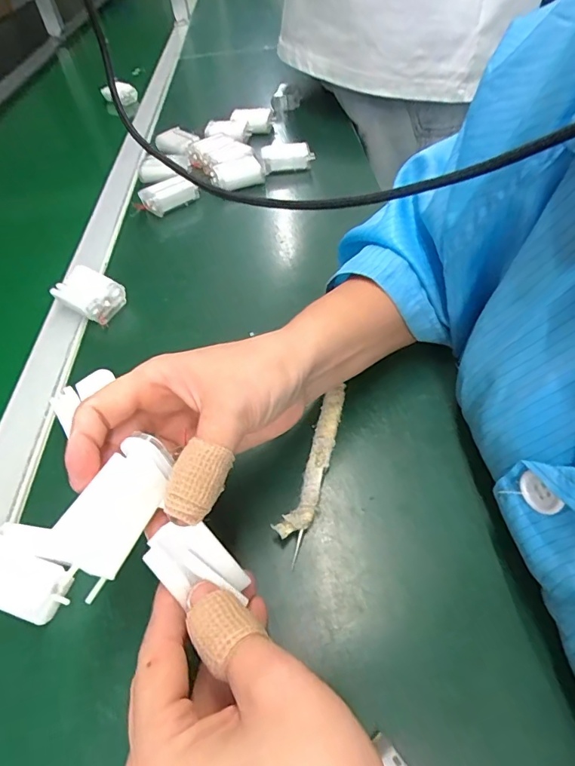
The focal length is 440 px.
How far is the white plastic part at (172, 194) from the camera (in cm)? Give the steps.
Endpoints: (143, 208), (194, 185)
Physical size ≈ 6.4 cm
Size in pixels = √((194 − 143)² + (208 − 185)²) = 56 px
Depth = focal length × physical size ÷ size in pixels = 440 × 6.4 ÷ 56 = 50.3 cm
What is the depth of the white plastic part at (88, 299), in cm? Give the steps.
Endpoints: (65, 277), (120, 310)
Physical size ≈ 5.8 cm
Size in pixels = √((120 − 65)² + (310 − 277)²) = 64 px
Depth = focal length × physical size ÷ size in pixels = 440 × 5.8 ÷ 64 = 39.9 cm
